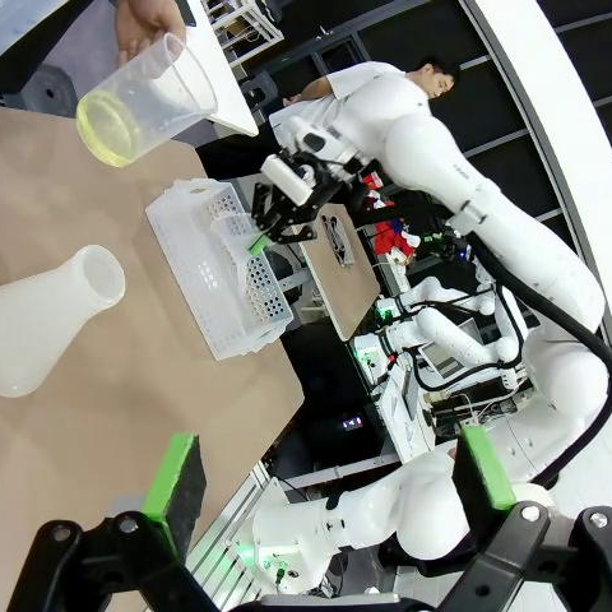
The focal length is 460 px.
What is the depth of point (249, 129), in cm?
130.2
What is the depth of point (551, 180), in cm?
427.0
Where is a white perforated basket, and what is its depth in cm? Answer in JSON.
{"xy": [237, 324], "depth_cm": 72.5}
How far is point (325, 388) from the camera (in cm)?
205.7
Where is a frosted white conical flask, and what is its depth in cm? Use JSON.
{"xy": [19, 325], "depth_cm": 30.4}
